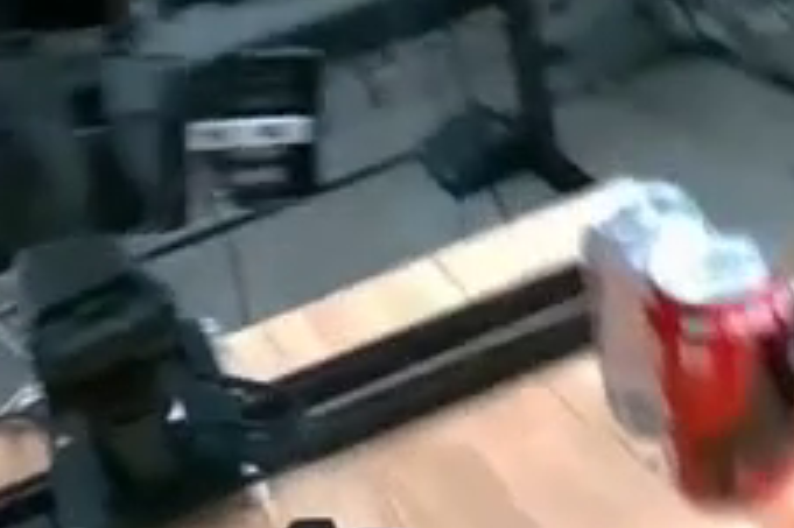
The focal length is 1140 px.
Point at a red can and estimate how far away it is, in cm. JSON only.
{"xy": [718, 298], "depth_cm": 50.0}
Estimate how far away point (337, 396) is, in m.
0.725
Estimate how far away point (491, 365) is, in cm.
71.0
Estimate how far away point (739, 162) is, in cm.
267.5
